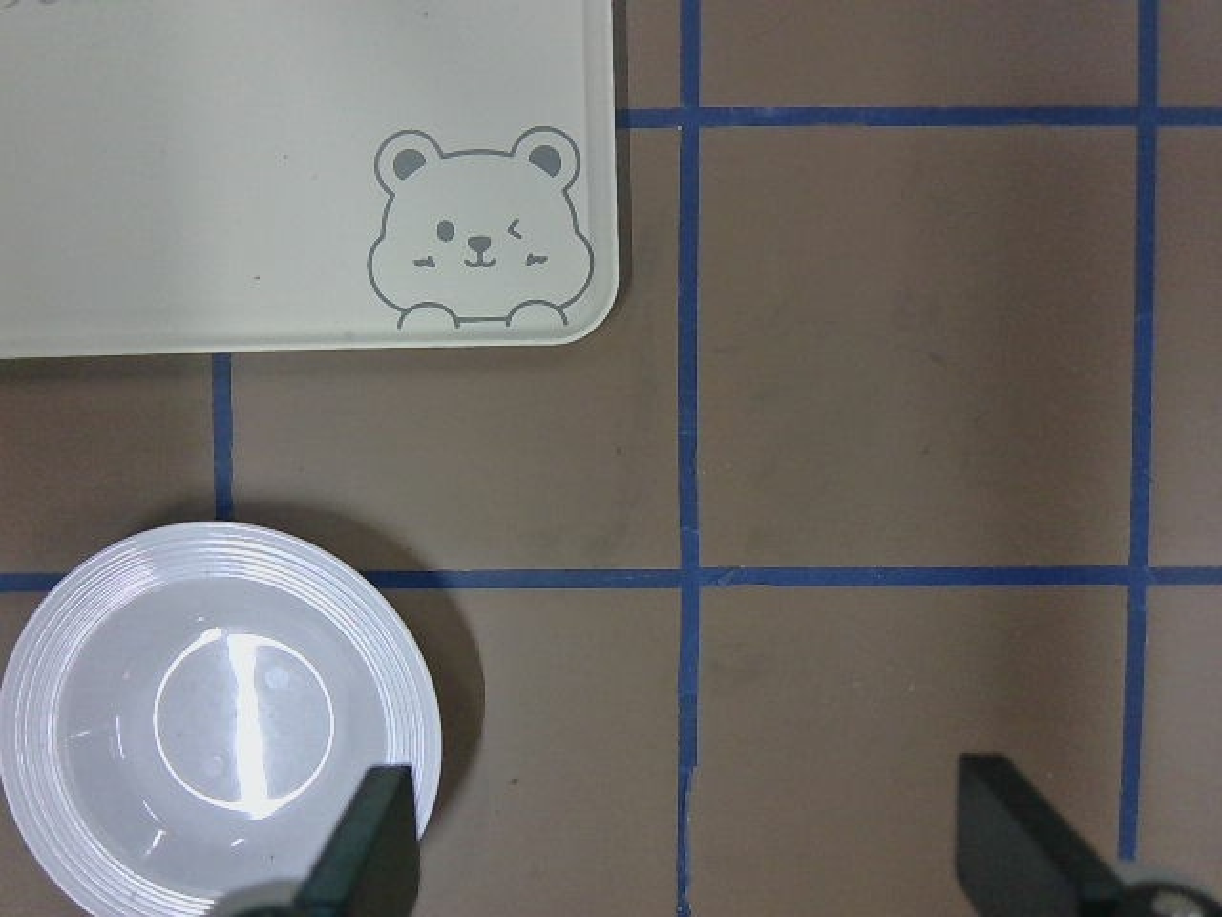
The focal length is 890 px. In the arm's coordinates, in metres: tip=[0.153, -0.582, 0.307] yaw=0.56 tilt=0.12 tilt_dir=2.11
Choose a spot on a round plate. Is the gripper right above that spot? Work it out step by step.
Round plate: at (210, 682)
Going straight down, the gripper lands at: (640, 574)
Error right in the picture ≈ -0.226 m
Error up in the picture ≈ -0.050 m
Picture right, in the arm's axes = (cos(yaw), sin(yaw)) = (cos(0.56), sin(0.56)) = (0.847, 0.531)
Picture up, in the arm's axes = (-sin(yaw), cos(yaw)) = (-0.531, 0.847)
Move = error right · picture right + error up · picture up = -0.226 · (0.847, 0.531) + (-0.050) · (-0.531, 0.847) = (-0.165, -0.162) m
Target = tip + move = (0.153, -0.582) + (-0.165, -0.162) = (-0.012, -0.744) m
Distance to move = √((-0.165)² + (-0.162)²) = 0.231 m
Lined up (within 0.02 m)? 0.231 ≥ 0.02, so no
